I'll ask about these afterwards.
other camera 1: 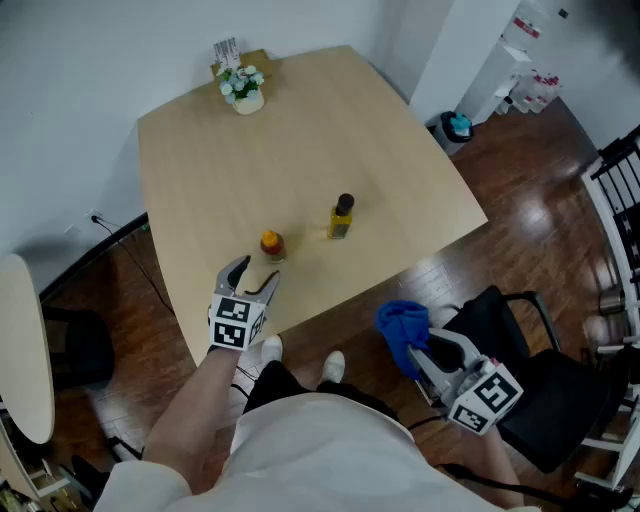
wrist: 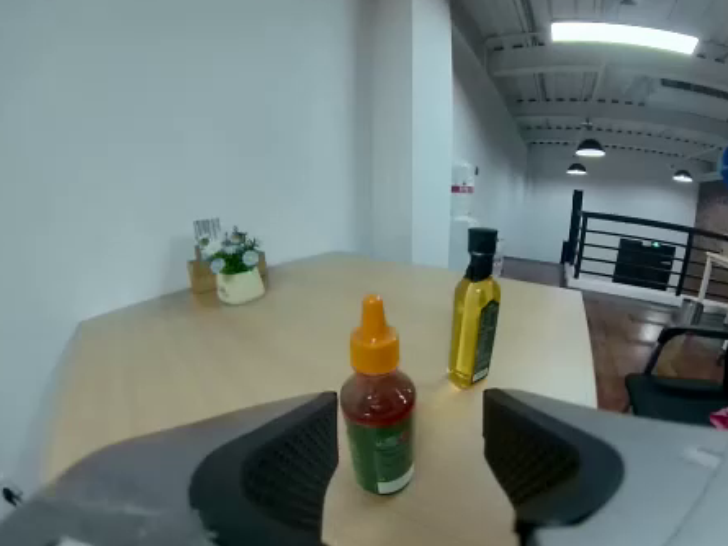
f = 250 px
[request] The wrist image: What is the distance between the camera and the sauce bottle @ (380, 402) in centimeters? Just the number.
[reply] 14.4
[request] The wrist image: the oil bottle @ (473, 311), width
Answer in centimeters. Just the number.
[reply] 5.1
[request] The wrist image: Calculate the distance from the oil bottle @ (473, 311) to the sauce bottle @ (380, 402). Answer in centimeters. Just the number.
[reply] 16.1
